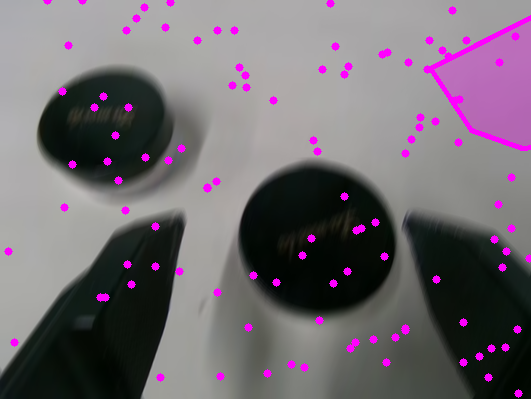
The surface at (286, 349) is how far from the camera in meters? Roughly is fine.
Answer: 0.11 m.
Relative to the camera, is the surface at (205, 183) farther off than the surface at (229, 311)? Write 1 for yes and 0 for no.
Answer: 1
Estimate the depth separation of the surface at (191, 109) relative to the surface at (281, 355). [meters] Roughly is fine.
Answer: 0.05 m.
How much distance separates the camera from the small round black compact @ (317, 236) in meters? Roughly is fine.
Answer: 0.10 m.
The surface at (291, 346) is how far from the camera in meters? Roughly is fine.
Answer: 0.11 m.
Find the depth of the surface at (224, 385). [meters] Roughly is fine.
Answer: 0.11 m.
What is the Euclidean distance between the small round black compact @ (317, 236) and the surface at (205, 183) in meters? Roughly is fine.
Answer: 0.06 m.
